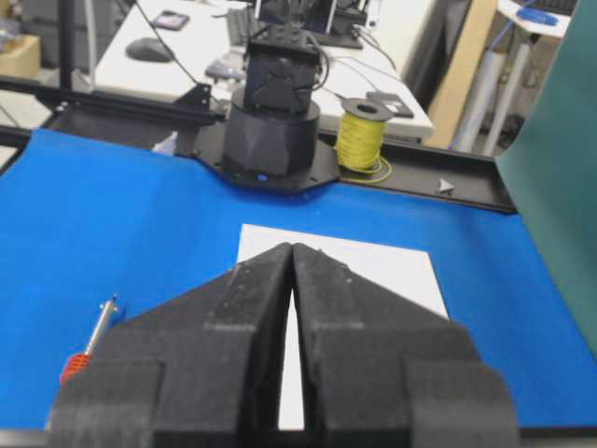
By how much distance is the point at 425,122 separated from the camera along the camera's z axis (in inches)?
39.92

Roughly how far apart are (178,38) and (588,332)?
3.037 ft

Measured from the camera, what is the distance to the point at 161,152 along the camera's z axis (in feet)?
2.450

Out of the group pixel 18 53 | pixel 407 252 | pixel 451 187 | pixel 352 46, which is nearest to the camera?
pixel 407 252

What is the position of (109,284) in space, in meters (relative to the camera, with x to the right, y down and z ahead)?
(-0.158, 0.044, 0.517)

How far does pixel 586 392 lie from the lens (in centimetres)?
49.5

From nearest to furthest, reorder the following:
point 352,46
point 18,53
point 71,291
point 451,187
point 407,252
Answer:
point 71,291, point 407,252, point 451,187, point 352,46, point 18,53

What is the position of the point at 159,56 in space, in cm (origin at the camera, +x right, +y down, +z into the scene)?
(-23.5, -30.8, 105.9)

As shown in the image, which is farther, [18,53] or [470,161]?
[18,53]

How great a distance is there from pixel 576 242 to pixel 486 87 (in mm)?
1514

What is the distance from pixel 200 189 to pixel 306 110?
0.147 metres

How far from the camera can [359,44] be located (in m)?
1.358

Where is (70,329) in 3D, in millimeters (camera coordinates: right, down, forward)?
(-172, 74, 464)

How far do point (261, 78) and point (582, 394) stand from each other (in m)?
0.413

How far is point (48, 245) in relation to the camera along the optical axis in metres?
0.552

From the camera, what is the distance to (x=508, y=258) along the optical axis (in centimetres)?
65.3

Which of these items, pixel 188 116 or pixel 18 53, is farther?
pixel 18 53

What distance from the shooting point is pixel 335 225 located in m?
0.655

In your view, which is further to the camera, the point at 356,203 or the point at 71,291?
the point at 356,203

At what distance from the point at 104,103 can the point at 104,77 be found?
0.138 meters

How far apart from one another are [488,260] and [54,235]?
43.6cm

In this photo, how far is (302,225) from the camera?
0.644 metres

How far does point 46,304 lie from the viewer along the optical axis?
484mm
